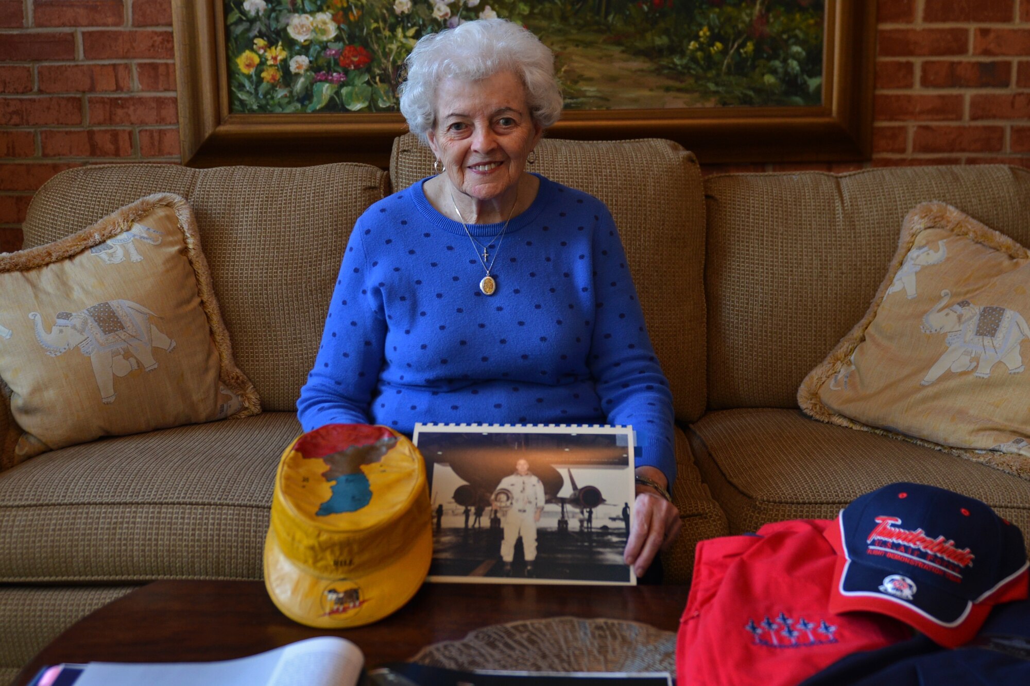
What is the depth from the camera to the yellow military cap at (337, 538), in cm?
95.0
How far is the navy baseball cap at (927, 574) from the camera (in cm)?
83.5
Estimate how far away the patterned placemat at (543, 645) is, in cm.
86.6
